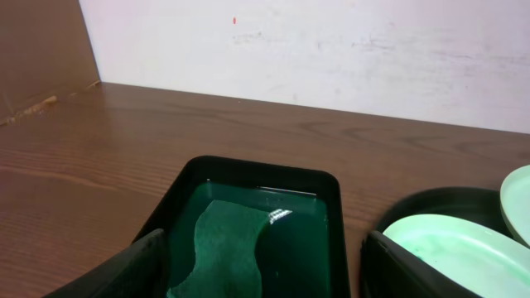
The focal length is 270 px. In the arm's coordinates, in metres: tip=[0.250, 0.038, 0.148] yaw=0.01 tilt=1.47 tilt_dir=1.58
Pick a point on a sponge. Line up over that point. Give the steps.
Sponge: at (224, 248)
Going straight down, the gripper lands: below the picture
Error right in the picture ~ -0.031 m
Error up in the picture ~ 0.099 m
Picture right, in the arm's axes = (cos(yaw), sin(yaw)) = (cos(0.01), sin(0.01)) = (1.000, 0.010)
Picture up, in the arm's axes = (-sin(yaw), cos(yaw)) = (-0.010, 1.000)
Move = error right * picture right + error up * picture up = -0.031 * (1.000, 0.010) + 0.099 * (-0.010, 1.000) = (-0.032, 0.099) m
New position = tip + move = (0.250, 0.038) + (-0.032, 0.099) = (0.218, 0.137) m
Distance to move = sqrt((-0.032)**2 + 0.099**2) = 0.104 m
Already lined up (within 0.02 m)? 0.104 >= 0.02, so no
